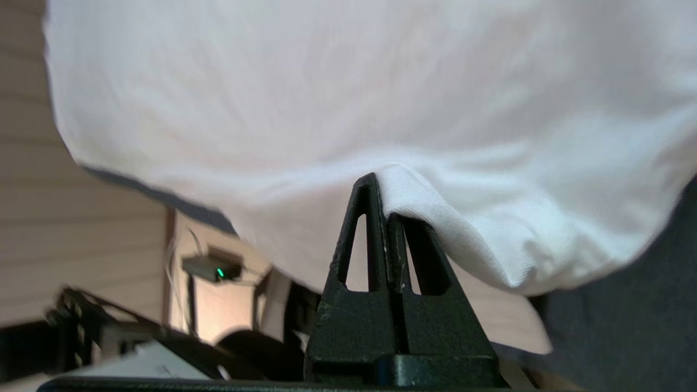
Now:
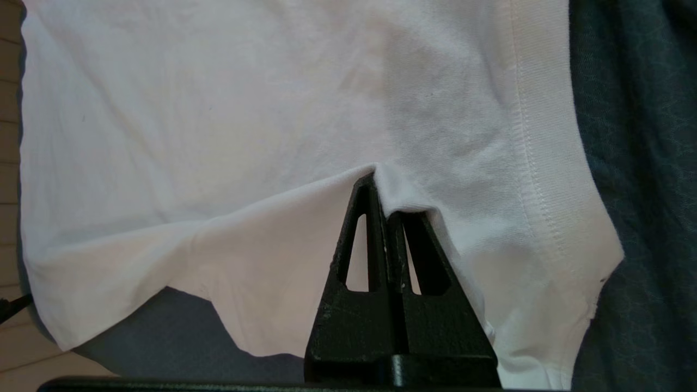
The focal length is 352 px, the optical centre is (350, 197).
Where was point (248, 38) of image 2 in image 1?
out of view
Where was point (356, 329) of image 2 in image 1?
on the gripper
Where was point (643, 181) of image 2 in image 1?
out of view
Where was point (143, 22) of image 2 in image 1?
out of view
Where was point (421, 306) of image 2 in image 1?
on the gripper
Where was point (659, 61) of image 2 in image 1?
out of view
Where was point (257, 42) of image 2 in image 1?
out of view
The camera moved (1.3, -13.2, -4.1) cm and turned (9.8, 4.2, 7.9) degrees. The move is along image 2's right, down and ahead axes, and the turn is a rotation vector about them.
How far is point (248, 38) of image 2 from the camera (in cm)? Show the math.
Match in image 1: out of view, so can't triangulate
Estimated depth ≈ 25.2 cm
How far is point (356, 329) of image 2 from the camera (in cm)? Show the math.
Match in image 1: it moves with the camera, so can't triangulate
Estimated depth ≈ 7.5 cm
